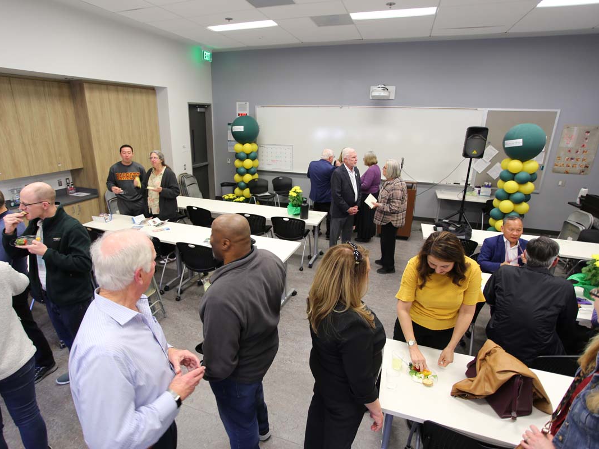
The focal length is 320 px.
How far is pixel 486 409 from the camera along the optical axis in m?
1.60

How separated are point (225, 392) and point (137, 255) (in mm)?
899

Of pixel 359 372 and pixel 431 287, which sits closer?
pixel 359 372

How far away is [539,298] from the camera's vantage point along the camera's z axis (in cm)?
210

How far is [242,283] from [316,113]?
6181 millimetres

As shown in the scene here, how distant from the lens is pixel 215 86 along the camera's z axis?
7651mm

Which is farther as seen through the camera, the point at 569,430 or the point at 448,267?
the point at 448,267

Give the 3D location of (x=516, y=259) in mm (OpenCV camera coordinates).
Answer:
(2007, 320, 3078)

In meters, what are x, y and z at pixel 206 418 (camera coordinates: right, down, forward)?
(-0.68, 1.42, 2.35)

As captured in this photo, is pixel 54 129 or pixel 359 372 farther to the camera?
pixel 54 129

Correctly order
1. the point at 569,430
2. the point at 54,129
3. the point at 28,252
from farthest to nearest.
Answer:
the point at 54,129 > the point at 28,252 > the point at 569,430

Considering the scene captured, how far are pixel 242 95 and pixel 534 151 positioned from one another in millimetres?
5790

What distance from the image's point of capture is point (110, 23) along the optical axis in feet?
16.0

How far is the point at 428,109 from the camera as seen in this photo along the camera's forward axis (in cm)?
642

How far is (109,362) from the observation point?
3.27ft

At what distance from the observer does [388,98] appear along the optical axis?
6542mm

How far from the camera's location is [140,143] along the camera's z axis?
6.03 m

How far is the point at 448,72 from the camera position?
6164 millimetres

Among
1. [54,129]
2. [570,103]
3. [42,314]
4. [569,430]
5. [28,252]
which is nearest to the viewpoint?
[569,430]

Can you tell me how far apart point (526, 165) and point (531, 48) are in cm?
217

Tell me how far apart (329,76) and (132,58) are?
3726mm

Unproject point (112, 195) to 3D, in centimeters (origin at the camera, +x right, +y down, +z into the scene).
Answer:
(-310, -49, 527)

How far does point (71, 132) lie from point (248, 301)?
17.2 feet
